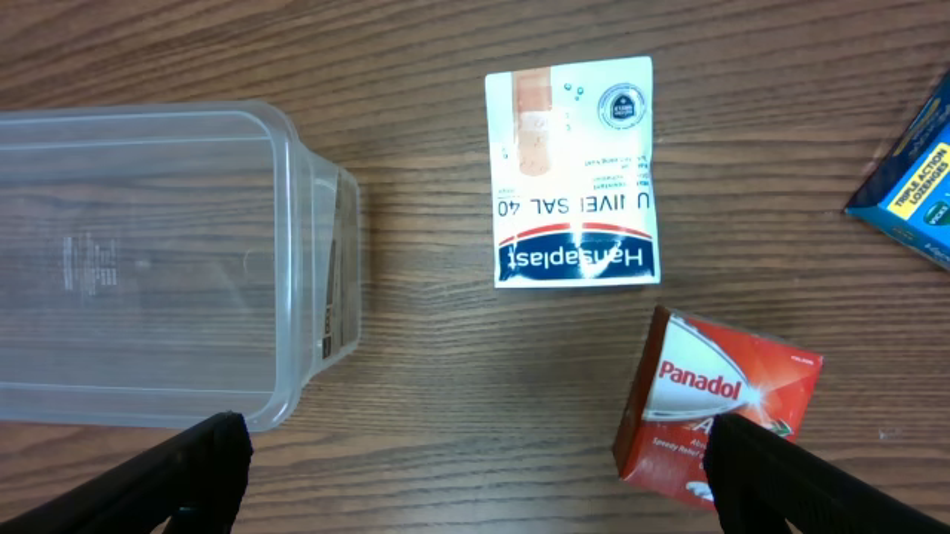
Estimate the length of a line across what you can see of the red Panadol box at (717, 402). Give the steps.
Actual size ≈ 8.7 cm
Edge pixels: (687, 503), (740, 331)
Size in pixels = √((740 - 687)² + (503 - 331)²) = 180 px
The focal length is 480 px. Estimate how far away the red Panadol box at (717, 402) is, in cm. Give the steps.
Depth = focal length × actual size / size in pixels = 480 × 8.7 / 180 = 23.2 cm
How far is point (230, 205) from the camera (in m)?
0.301
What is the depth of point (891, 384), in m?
0.241
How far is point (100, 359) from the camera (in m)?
0.320
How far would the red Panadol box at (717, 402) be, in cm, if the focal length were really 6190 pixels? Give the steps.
Depth = focal length × actual size / size in pixels = 6190 × 8.7 / 180 = 299.2 cm
